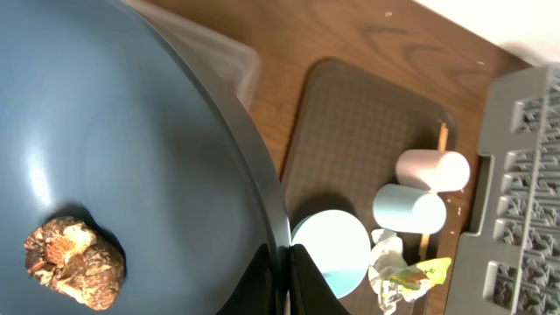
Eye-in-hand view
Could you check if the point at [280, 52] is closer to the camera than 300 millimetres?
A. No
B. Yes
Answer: A. No
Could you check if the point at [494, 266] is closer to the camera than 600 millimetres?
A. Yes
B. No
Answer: A. Yes
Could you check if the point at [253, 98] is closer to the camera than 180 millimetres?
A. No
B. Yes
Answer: A. No
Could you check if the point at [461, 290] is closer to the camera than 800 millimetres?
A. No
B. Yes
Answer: B. Yes
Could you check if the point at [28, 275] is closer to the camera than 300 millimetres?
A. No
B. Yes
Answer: B. Yes
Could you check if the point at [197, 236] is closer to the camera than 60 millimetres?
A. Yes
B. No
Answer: B. No
